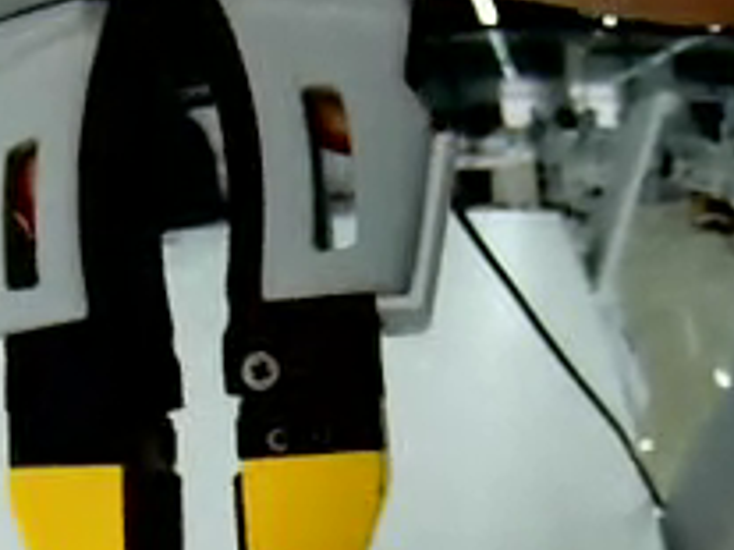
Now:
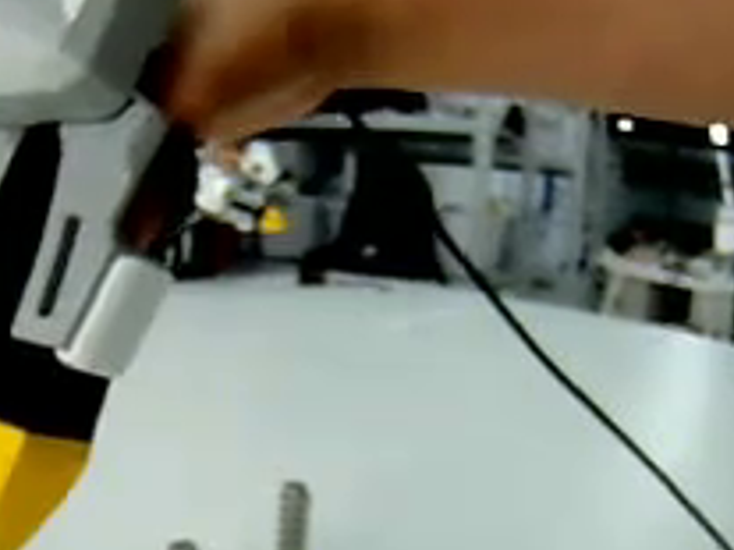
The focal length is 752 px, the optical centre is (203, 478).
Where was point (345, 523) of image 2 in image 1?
hidden
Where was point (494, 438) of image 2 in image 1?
hidden
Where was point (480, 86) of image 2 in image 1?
moved
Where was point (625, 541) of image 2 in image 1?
[472, 447]
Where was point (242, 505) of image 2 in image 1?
hidden
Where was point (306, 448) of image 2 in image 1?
hidden
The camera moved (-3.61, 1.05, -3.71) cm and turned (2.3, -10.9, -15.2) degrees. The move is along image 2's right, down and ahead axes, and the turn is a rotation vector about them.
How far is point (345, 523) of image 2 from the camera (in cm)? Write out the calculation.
Match in image 1: hidden, so can't triangulate
Depth by eye ≈ 45.0 cm
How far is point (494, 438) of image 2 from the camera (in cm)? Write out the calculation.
Match in image 1: hidden, so can't triangulate
Depth by eye ≈ 62.2 cm
